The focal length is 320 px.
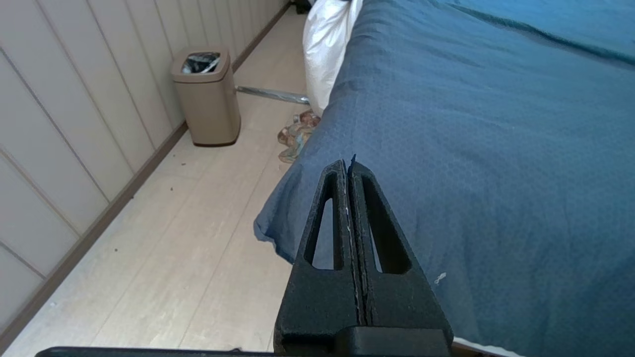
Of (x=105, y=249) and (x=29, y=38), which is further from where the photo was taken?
(x=105, y=249)

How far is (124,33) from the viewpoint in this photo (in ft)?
3.44

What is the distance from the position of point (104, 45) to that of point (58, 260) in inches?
27.14

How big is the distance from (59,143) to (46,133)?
0.159 feet

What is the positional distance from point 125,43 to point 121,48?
24mm

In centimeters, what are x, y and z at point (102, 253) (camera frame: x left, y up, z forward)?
(74.9, -24.3, 114.3)

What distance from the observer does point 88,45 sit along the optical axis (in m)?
0.94

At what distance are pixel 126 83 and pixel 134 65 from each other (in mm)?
66

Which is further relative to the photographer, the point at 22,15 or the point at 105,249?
the point at 105,249

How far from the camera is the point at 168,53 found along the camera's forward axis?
4.160ft

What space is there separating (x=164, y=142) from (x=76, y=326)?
726 millimetres

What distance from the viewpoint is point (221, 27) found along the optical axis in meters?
1.57

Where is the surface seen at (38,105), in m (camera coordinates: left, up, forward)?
(0.731, 0.207, 0.860)

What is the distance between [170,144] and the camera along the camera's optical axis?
4.658ft

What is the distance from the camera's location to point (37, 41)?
81.3cm

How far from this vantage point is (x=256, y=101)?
1602 millimetres

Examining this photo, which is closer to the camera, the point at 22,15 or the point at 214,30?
the point at 22,15

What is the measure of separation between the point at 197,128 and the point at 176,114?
0.382 feet

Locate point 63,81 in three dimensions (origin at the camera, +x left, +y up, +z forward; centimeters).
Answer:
(69.8, 28.5, 90.1)

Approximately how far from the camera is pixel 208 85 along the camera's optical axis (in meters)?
1.23

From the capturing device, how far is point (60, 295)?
41.77 inches
